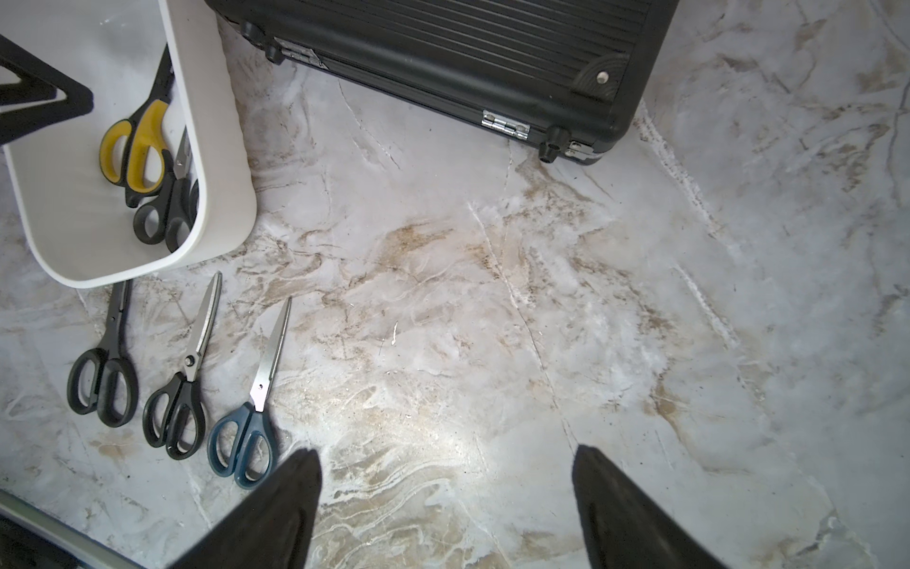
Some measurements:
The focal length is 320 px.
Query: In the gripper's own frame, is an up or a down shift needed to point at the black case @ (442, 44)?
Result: Up
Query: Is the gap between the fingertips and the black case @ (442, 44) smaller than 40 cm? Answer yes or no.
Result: Yes
